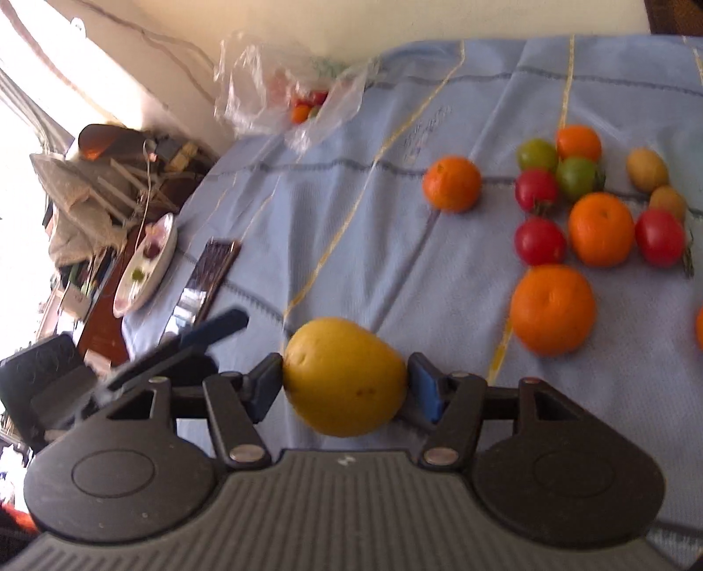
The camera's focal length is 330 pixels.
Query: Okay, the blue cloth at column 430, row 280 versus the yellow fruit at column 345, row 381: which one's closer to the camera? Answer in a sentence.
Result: Measured from the camera, the closer of the blue cloth at column 430, row 280 and the yellow fruit at column 345, row 381 is the yellow fruit.
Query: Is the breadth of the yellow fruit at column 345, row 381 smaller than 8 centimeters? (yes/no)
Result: Yes.
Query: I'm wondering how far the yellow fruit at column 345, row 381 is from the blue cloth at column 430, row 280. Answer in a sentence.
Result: The distance from the blue cloth at column 430, row 280 to the yellow fruit at column 345, row 381 is 100 millimeters.
